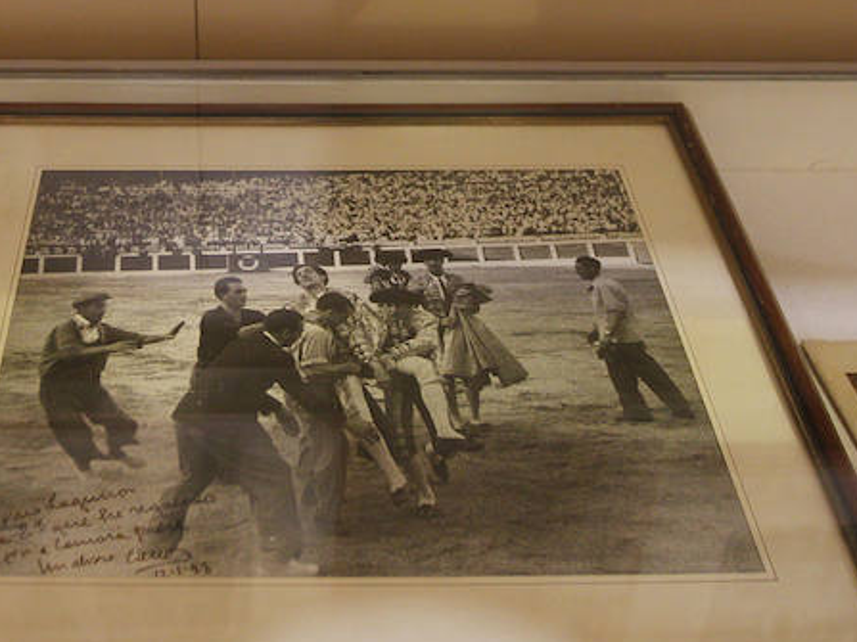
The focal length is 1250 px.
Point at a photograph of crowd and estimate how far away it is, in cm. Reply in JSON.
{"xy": [346, 388], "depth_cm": 61.1}
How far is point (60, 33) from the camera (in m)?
0.79
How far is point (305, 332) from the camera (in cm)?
63.6
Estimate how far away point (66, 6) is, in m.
0.78
